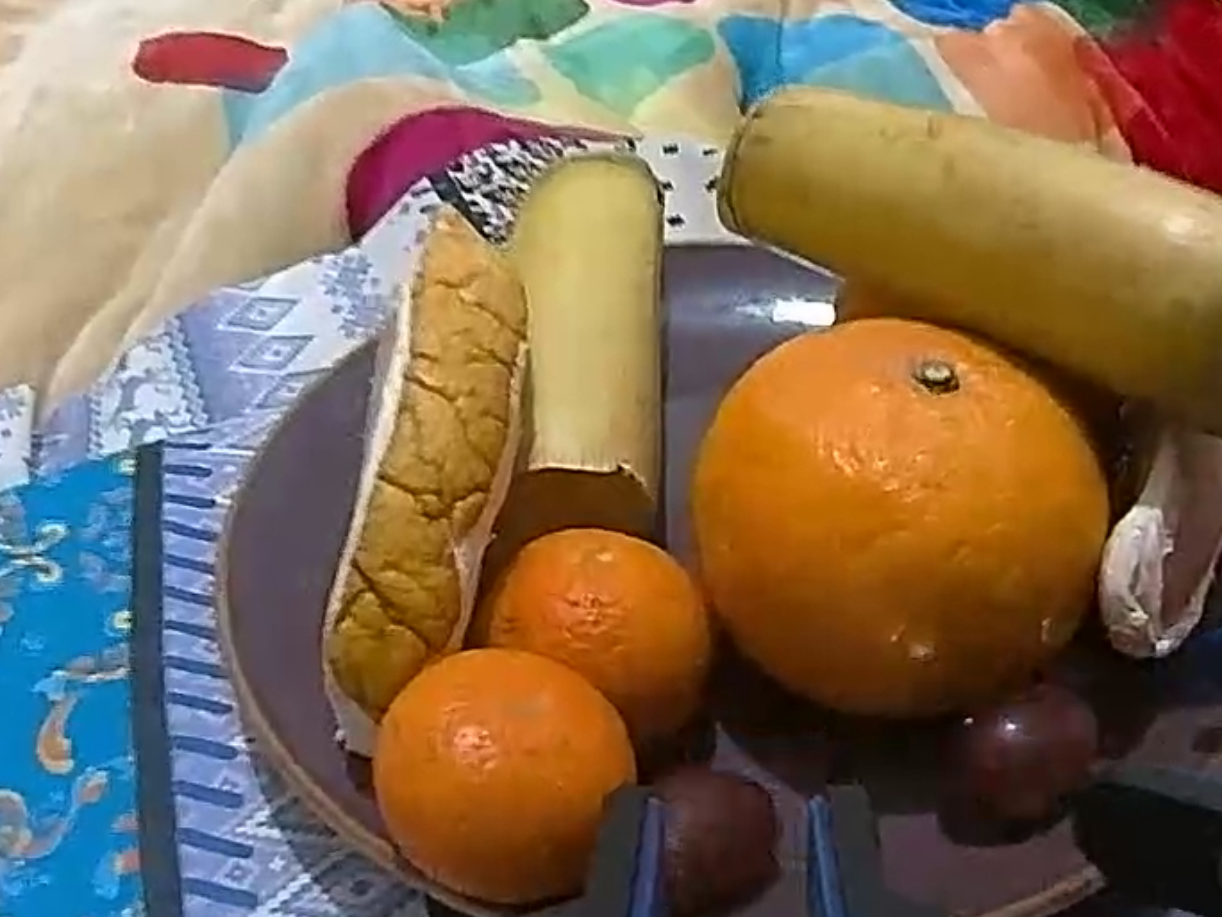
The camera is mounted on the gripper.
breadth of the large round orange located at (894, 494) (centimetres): 6
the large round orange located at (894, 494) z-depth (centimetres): 15
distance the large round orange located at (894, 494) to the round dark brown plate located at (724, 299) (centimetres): 12
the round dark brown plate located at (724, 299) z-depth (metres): 0.26
